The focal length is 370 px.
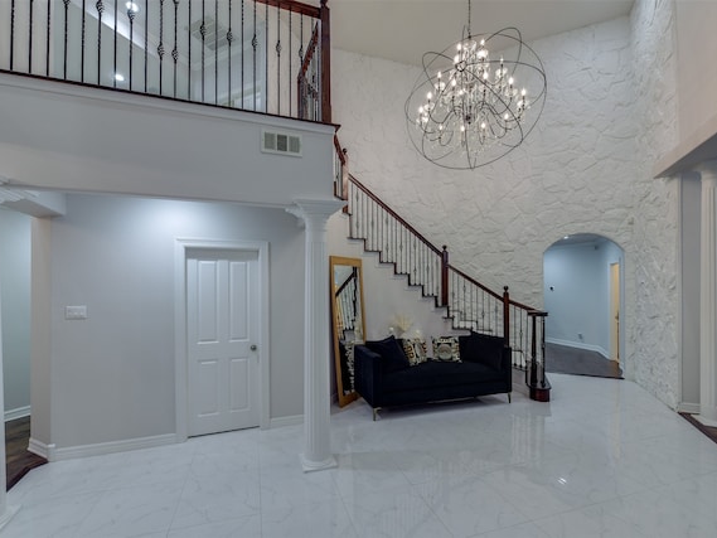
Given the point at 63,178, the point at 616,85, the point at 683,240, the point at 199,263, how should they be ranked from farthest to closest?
the point at 616,85, the point at 683,240, the point at 199,263, the point at 63,178

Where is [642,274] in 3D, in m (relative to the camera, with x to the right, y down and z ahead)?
(4.31, 0.08, 5.77)

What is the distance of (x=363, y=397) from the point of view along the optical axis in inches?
177

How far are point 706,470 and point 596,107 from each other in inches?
224

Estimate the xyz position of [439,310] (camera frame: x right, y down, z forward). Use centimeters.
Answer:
(124, 65, 575)

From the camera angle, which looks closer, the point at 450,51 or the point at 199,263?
the point at 199,263

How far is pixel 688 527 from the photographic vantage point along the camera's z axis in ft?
8.11

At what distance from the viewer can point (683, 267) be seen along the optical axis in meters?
4.53

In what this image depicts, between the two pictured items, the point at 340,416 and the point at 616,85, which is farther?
the point at 616,85

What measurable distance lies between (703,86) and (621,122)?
2594mm

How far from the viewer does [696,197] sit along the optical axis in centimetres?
451

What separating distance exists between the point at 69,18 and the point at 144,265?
452cm

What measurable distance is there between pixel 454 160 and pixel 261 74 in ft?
12.8

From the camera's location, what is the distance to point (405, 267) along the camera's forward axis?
20.3 ft

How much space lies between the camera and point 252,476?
2977mm

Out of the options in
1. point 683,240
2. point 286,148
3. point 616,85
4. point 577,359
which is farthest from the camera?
point 577,359

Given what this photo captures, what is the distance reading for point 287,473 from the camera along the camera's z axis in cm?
304

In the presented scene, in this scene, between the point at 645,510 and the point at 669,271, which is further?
the point at 669,271

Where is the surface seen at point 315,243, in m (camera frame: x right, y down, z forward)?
(-0.37, -0.21, 3.10)

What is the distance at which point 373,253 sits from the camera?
5323 millimetres

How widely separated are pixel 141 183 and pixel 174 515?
7.73 feet

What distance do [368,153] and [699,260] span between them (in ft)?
16.4

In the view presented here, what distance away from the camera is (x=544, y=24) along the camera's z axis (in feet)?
21.2
